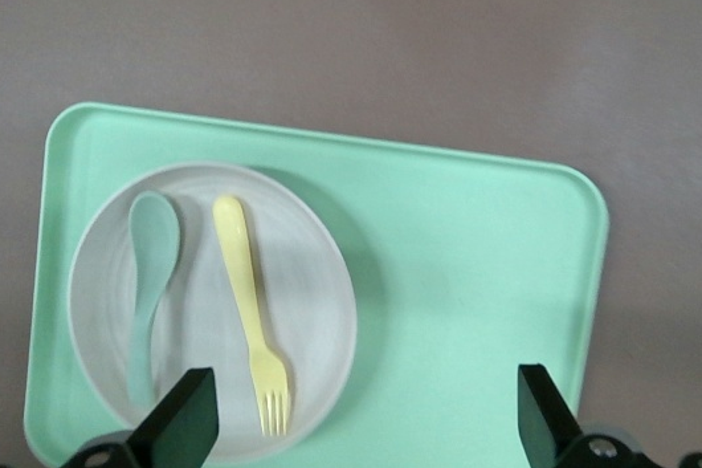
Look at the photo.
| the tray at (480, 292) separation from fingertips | 7.0 inches |
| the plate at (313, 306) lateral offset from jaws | 1.8 inches left |
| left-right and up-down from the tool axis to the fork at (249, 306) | 3.5 inches left, then 1.6 inches down |
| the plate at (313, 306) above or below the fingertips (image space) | above |
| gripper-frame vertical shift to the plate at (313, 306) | 1.5 inches down |
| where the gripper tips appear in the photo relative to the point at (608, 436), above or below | above |
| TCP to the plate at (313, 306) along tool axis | 6.9 inches |
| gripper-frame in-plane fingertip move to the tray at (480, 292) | 2.5 inches right, then 1.0 inches down |
